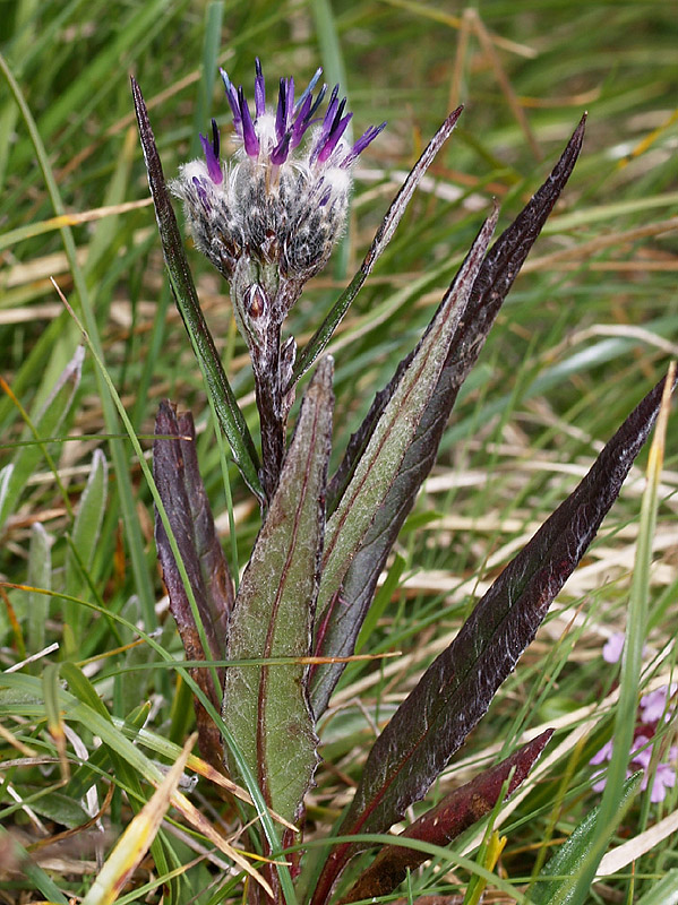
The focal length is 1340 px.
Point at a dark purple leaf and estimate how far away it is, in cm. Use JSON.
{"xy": [430, 427], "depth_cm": 18.4}
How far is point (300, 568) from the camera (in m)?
0.159
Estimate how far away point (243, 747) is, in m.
0.170
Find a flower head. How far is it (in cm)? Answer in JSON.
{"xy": [273, 182], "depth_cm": 16.0}
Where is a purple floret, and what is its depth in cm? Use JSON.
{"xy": [248, 127], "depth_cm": 15.9}
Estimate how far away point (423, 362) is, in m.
0.169
